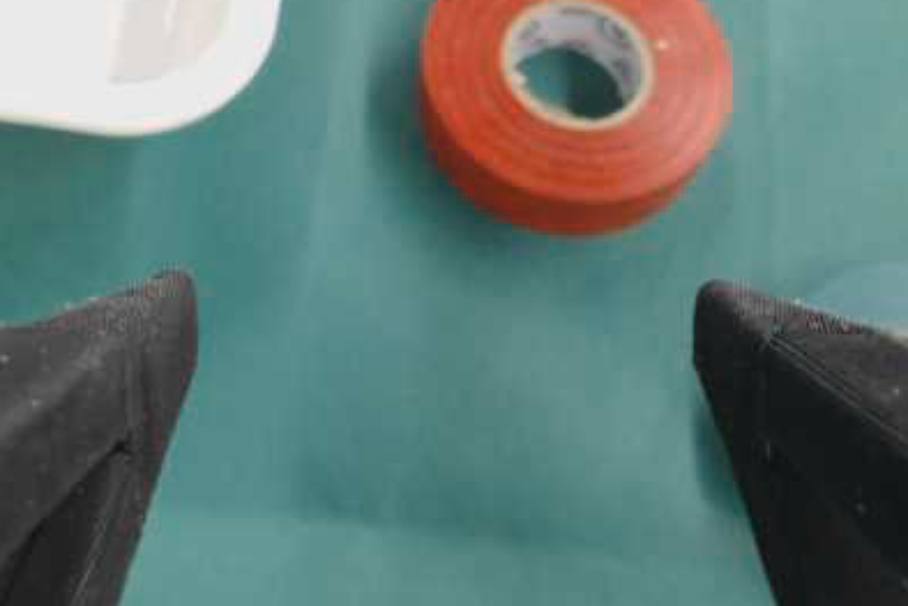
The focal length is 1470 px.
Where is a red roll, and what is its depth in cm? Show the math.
Location: (547, 169)
Edge pixels: (422, 85), (731, 85)
Size in the image = 731 − 422 = 309 px
Real size ≈ 7.2 cm
Distance from the camera = focal length × real size / size in the image = 1470 × 7.2 / 309 = 34.3 cm
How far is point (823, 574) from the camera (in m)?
0.134
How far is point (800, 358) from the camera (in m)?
0.134
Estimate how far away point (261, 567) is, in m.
0.296
